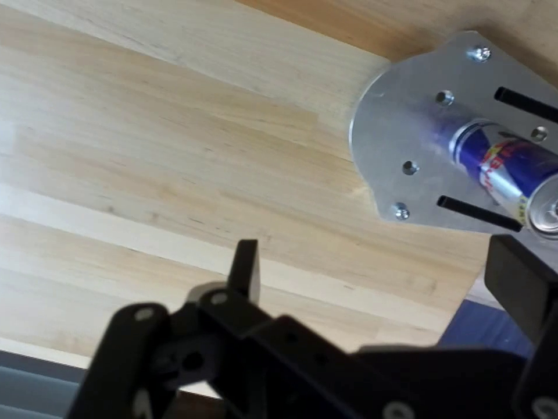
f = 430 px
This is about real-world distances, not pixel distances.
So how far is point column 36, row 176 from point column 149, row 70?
Roughly 157 mm.
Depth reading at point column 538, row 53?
Roughly 378 mm.
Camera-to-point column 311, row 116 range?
Roughly 394 mm.
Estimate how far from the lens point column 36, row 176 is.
Roughly 422 mm.
